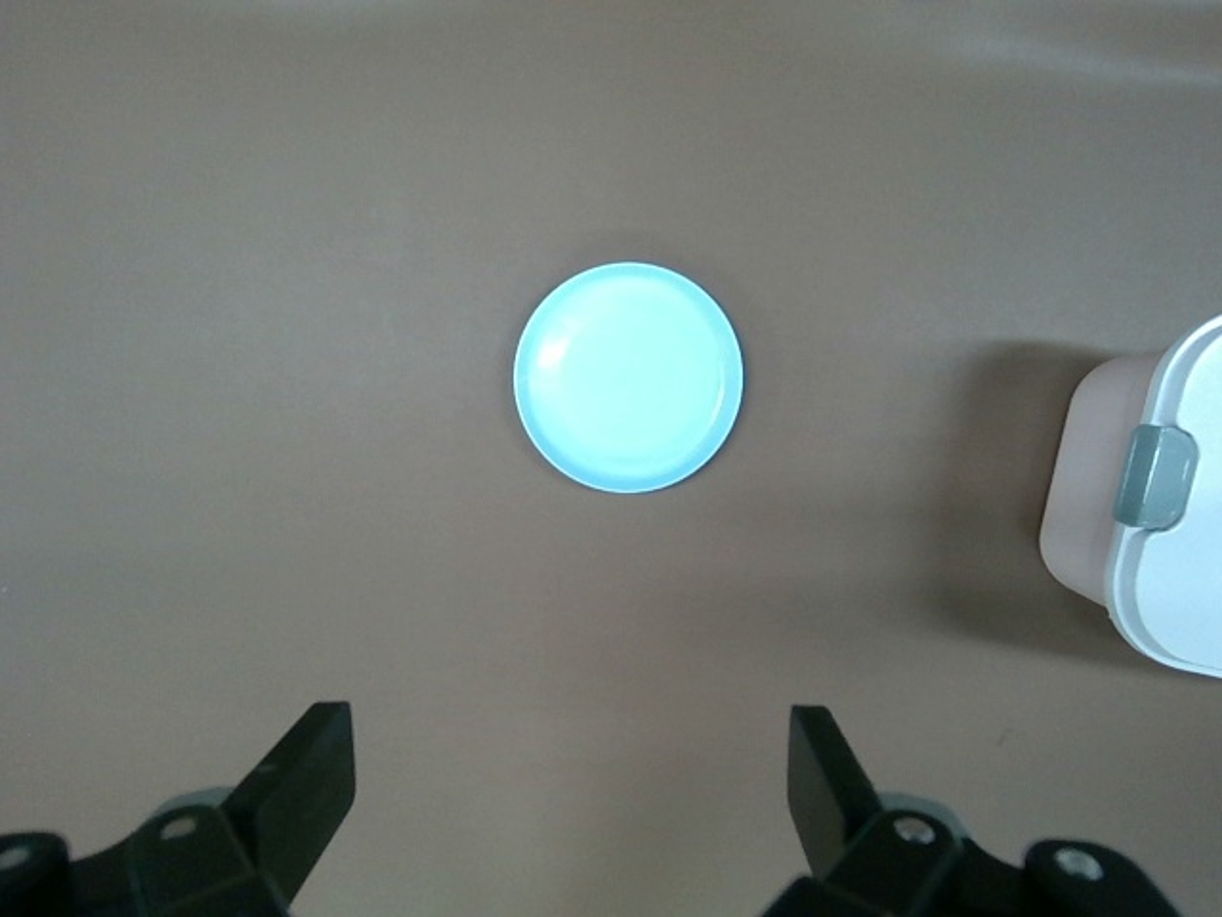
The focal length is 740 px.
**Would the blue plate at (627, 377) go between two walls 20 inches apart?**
Yes

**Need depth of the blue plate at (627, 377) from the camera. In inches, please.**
I'd say 24.3 inches.

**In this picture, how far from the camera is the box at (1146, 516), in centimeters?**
About 46.3 centimeters.

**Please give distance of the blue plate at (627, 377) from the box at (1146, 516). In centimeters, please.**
Best guess: 37.5 centimeters.

